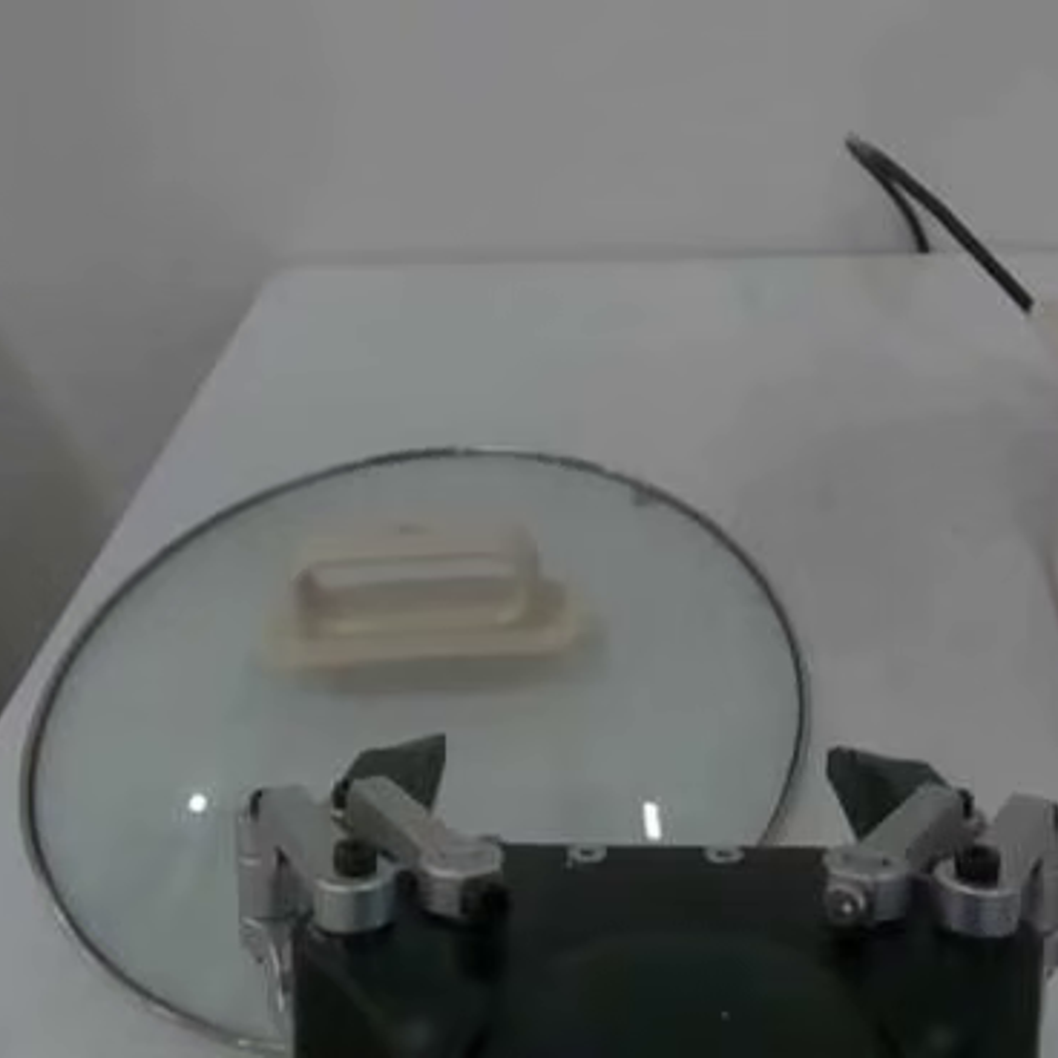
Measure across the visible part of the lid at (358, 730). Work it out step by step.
Real size ~ 28.0 cm
Endpoints: (34, 866), (753, 565)
Apparent size = sqrt((753 - 34)**2 + (866 - 565)**2) = 779 px
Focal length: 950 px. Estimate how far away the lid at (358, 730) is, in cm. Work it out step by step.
Depth = focal length * real size / apparent size = 950 * 28.0 / 779 = 34.1 cm
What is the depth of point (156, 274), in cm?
63.9
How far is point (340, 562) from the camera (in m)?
0.324
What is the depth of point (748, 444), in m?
0.473
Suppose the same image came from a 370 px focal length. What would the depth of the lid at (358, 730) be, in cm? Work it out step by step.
Depth = focal length * real size / apparent size = 370 * 28.0 / 779 = 13.3 cm
